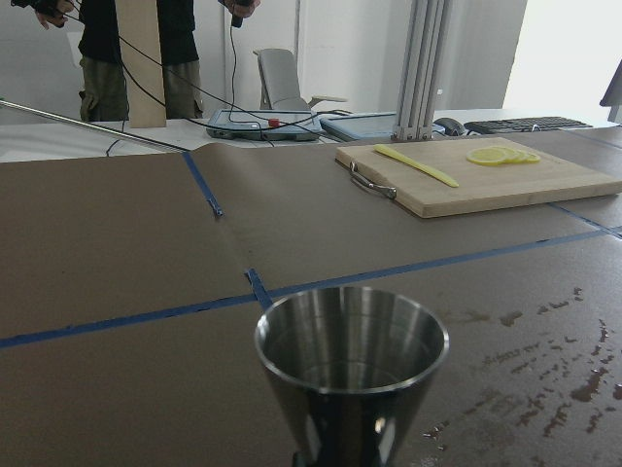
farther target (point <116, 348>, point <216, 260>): point <216, 260>
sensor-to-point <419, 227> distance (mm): 487
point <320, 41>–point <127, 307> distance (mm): 2549
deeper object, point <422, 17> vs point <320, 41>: point <320, 41>
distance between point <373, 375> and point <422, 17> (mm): 663
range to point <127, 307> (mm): 334
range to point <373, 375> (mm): 194
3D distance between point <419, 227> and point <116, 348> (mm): 322
